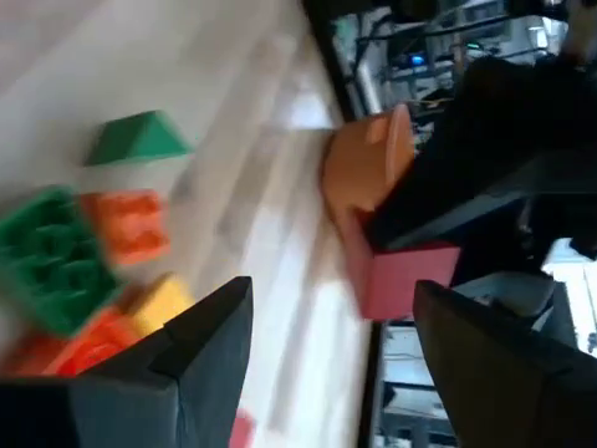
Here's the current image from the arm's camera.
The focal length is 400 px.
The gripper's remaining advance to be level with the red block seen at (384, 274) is 1 inch.
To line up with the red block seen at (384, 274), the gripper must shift right.
